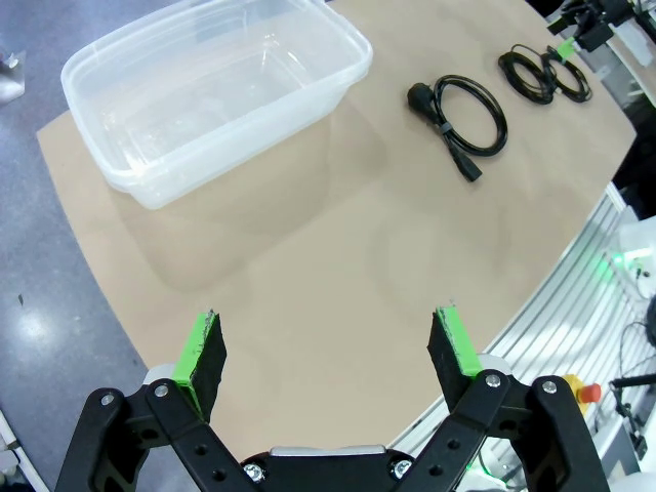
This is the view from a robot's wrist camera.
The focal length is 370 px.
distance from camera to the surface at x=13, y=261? Roughly 1070 millimetres from the viewpoint.
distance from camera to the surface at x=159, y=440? Roughly 95 millimetres from the viewpoint.
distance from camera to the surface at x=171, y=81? Roughly 436 millimetres from the viewpoint.
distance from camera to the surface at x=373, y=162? Roughly 486 millimetres from the viewpoint.
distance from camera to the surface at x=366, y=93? Roughly 520 millimetres from the viewpoint.
